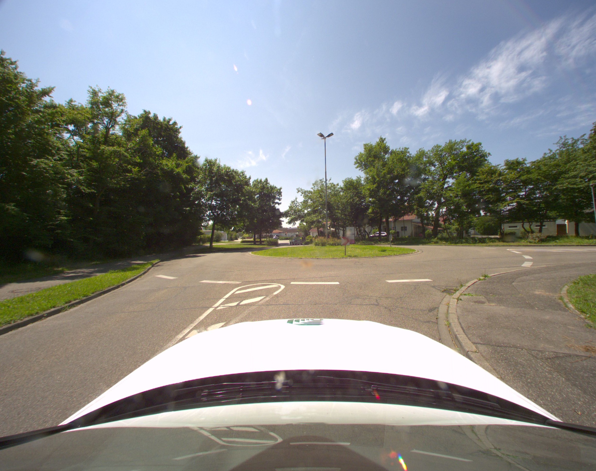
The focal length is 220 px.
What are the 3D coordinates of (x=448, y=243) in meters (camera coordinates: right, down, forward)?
(16.04, 1.01, 24.47)

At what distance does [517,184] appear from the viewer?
2392 centimetres

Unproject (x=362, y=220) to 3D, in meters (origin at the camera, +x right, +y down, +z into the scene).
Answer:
(9.96, -2.19, 36.52)

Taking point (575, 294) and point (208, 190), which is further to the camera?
point (208, 190)

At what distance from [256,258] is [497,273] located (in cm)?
1141

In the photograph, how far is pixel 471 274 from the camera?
7.65m

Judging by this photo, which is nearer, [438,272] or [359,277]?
[359,277]

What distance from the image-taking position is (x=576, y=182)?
966 inches

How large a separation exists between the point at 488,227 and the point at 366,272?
6903 cm

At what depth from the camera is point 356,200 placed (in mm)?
33383

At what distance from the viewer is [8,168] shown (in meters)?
10.9

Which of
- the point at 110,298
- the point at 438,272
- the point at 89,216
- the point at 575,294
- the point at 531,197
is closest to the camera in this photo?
the point at 575,294

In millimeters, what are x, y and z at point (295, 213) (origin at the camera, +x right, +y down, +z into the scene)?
(-1266, -3842, 41109)

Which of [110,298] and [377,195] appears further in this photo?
[377,195]

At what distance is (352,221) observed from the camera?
38.2 meters

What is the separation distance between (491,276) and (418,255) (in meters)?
6.77

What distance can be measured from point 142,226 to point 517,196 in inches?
1448

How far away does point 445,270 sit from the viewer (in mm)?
8562

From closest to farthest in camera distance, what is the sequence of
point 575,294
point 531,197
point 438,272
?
1. point 575,294
2. point 438,272
3. point 531,197

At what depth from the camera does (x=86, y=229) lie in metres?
14.4

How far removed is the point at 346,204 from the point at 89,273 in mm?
33321

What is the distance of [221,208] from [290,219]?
23427 millimetres

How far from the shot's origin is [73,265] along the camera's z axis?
39.2 ft
